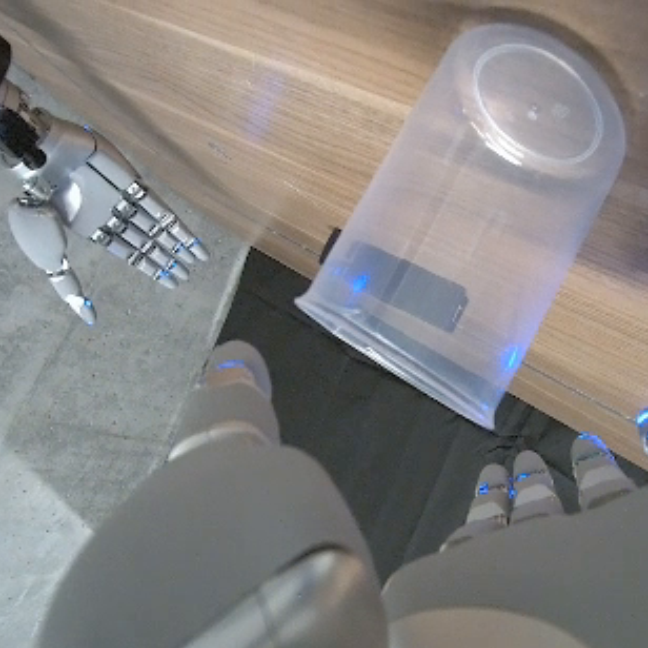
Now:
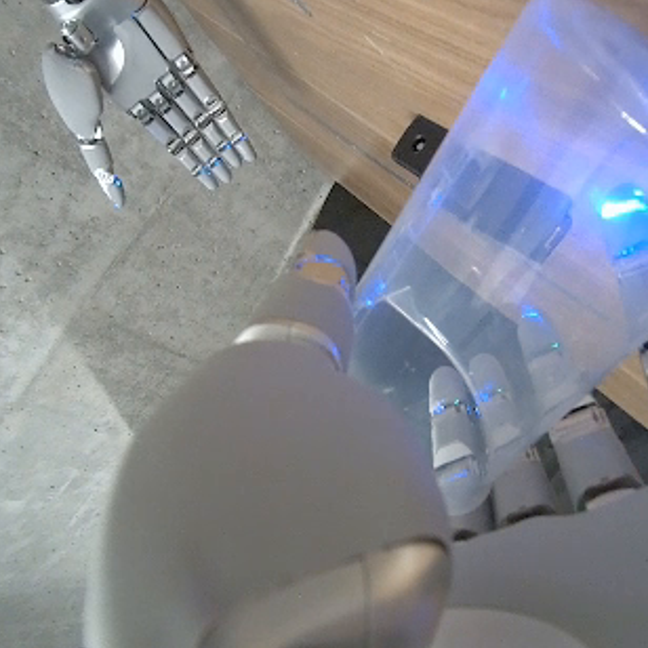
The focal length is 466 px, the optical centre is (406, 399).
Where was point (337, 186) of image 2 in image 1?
[254, 250]
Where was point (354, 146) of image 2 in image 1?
[267, 228]
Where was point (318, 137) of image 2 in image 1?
[235, 220]
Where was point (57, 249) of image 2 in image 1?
out of view
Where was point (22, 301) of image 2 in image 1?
out of view
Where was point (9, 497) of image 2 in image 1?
out of view
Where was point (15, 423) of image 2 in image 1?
out of view
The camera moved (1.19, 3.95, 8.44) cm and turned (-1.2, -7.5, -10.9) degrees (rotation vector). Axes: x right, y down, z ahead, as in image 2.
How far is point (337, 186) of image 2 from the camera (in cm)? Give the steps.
Match in image 1: (254, 250)
Lens distortion: small, but non-square pixels can throw off triangulation
Depth by eye ≈ 106.9 cm
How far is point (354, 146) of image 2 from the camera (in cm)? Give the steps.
Match in image 1: (267, 228)
Lens distortion: small, but non-square pixels can throw off triangulation
Depth by eye ≈ 60.7 cm
